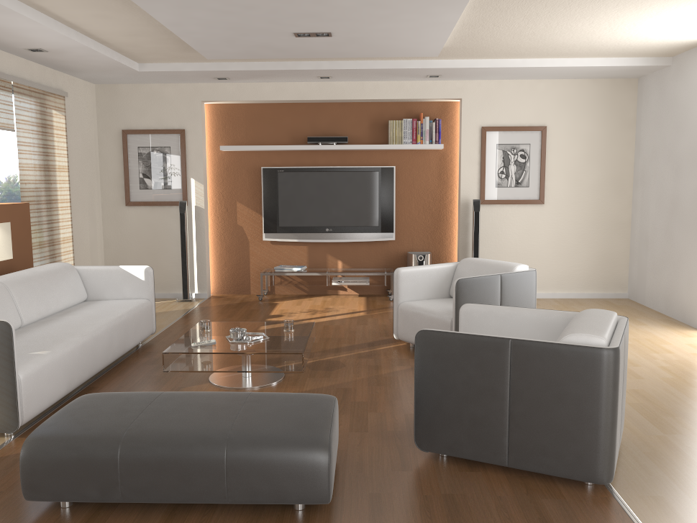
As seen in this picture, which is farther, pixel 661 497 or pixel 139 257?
pixel 139 257

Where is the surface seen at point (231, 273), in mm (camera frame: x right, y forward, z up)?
(-1436, 7857, -142)

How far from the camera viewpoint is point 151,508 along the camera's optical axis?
8.81 feet

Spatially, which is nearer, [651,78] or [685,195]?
[685,195]

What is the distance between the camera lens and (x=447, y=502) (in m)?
2.73

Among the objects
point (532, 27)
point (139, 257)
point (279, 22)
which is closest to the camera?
point (279, 22)

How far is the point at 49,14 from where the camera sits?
4.66 m

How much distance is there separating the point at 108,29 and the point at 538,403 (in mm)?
4370

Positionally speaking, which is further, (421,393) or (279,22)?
(279,22)

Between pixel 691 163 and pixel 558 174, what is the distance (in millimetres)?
1563

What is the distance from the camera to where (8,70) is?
18.4 feet

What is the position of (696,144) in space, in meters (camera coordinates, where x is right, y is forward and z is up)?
(3.23, 5.92, 1.09)

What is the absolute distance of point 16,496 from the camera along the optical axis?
2802 mm

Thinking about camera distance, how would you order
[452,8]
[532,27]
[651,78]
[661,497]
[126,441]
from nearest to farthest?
1. [126,441]
2. [661,497]
3. [452,8]
4. [532,27]
5. [651,78]

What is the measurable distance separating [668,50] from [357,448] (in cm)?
506

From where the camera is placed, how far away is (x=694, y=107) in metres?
5.96

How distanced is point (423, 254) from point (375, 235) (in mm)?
638

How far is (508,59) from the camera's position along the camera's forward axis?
6.44 m

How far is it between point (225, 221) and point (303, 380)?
378cm

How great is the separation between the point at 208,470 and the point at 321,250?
532cm

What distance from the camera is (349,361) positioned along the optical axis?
4.89 metres

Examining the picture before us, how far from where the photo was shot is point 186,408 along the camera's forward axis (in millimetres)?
2886

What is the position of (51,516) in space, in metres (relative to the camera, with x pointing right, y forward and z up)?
(-1.23, 2.63, -1.05)
